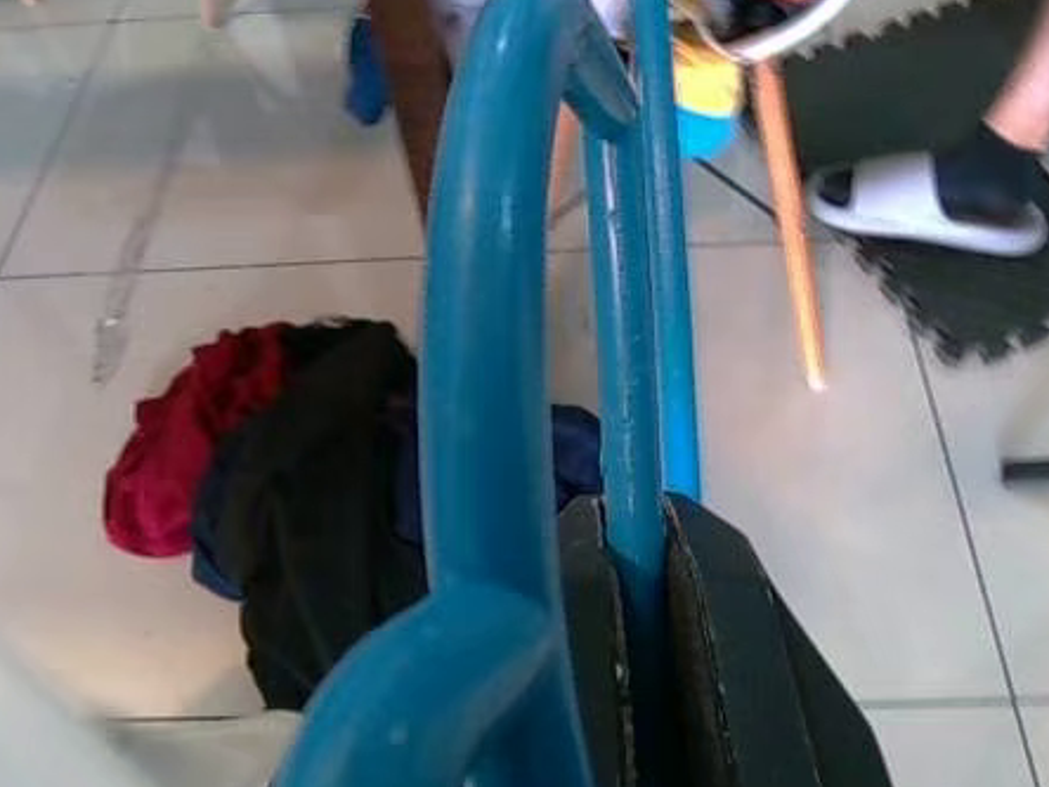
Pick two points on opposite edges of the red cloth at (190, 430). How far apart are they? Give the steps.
True size ≈ 24.4 cm
Edges: (123, 549), (248, 329)
Size in the image = √((248 - 123)² + (549 - 329)²) = 253 px
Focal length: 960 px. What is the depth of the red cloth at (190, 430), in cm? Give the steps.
Distance from the camera = focal length · true size / size in the image = 960 · 24.4 / 253 = 92.6 cm
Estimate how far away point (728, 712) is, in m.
0.068
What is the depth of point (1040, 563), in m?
0.882
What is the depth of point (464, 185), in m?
0.062
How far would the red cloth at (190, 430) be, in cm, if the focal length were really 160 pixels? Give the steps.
Distance from the camera = focal length · true size / size in the image = 160 · 24.4 / 253 = 15.4 cm
